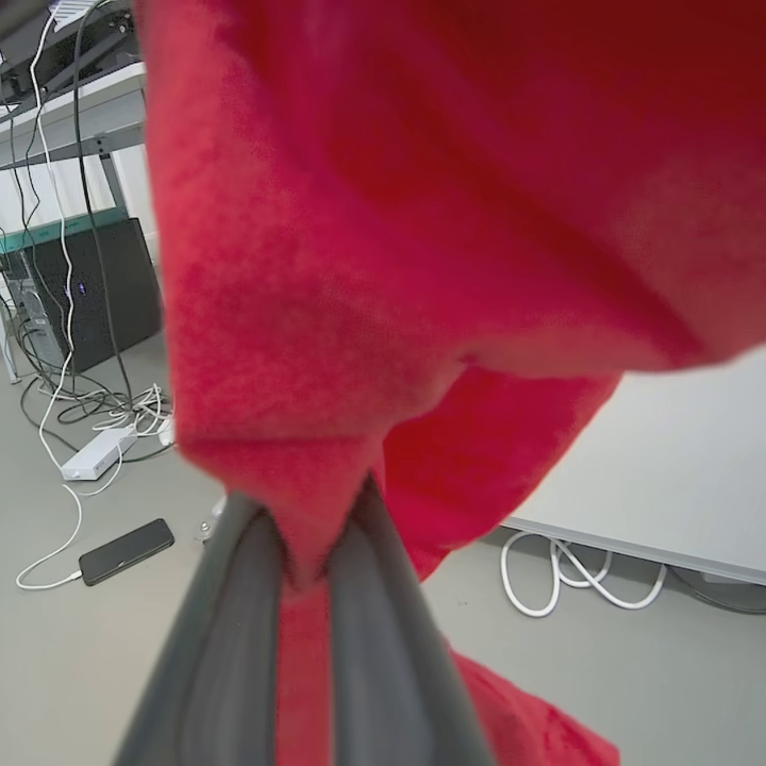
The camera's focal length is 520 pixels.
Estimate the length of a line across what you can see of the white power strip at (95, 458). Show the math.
Real size ≈ 21.3 cm
Opposite edges: (70, 480), (132, 426)
Apparent size = √((132 - 70)² + (480 - 426)²) = 82 px
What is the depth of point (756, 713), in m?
0.512
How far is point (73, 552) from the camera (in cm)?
97.6
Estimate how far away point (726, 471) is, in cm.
54.9
